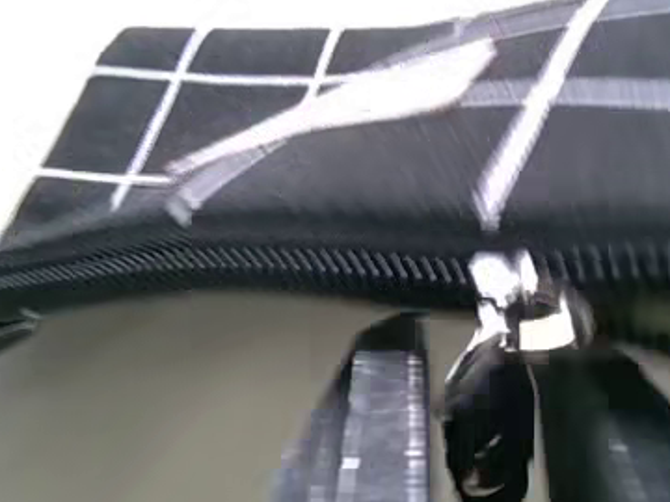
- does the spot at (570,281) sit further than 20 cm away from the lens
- no
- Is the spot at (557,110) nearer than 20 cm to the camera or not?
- yes
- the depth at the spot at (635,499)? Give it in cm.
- 6.0 cm
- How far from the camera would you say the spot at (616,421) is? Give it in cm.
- 6.9 cm
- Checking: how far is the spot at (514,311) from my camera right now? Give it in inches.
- 3.0 in
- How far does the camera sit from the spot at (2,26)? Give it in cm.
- 25.5 cm
